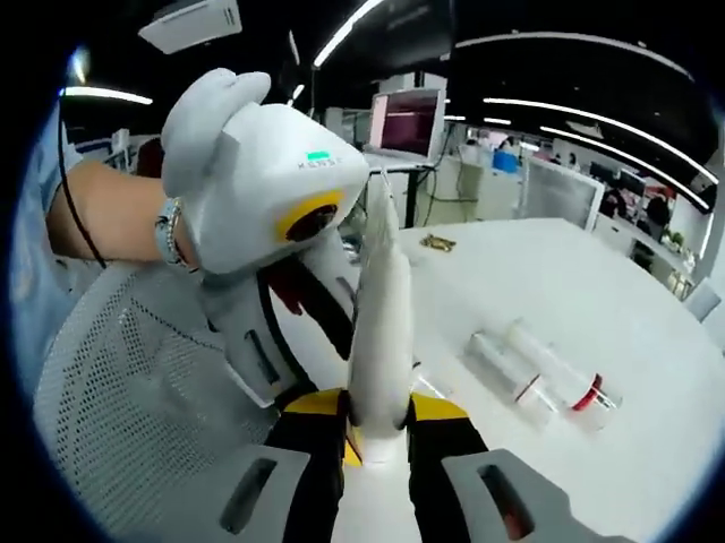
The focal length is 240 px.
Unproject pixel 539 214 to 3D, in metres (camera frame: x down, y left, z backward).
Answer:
(-0.360, -0.854, -1.014)

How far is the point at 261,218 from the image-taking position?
6.4cm

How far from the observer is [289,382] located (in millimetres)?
104

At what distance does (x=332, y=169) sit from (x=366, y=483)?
19.4 cm

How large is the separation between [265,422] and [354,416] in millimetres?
130

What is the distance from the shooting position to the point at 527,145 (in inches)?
148.72

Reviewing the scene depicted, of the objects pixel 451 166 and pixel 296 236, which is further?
pixel 451 166

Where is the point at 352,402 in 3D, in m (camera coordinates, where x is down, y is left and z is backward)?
(0.051, 0.010, -0.092)

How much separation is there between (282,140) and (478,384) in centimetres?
24.2

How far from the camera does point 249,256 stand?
3.08 inches

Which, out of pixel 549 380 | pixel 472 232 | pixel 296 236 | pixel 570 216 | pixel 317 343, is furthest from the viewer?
pixel 570 216

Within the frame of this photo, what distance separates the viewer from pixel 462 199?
340.0 cm

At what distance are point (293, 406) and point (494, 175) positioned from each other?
3.10m

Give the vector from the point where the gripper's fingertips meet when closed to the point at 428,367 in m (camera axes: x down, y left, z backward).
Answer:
(0.029, -0.040, -0.098)

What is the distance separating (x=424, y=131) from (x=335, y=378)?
65.7 cm

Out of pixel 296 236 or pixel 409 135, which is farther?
pixel 409 135

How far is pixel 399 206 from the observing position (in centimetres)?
188.9

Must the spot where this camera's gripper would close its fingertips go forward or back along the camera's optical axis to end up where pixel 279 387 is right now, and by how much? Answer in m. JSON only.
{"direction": "back", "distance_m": 0.027}

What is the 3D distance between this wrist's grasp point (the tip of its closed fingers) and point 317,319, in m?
0.06

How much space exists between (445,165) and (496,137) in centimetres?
178.4

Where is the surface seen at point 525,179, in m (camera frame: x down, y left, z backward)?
(-0.528, -0.754, -0.972)

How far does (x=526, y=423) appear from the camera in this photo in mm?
162

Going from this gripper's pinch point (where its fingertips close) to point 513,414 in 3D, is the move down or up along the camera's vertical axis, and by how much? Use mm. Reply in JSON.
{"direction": "down", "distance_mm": 69}

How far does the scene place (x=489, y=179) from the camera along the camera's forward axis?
2.54 m

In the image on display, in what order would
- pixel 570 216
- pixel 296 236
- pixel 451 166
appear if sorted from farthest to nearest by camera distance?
1. pixel 451 166
2. pixel 570 216
3. pixel 296 236

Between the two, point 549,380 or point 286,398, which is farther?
point 549,380

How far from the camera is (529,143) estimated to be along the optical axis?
12.269 ft
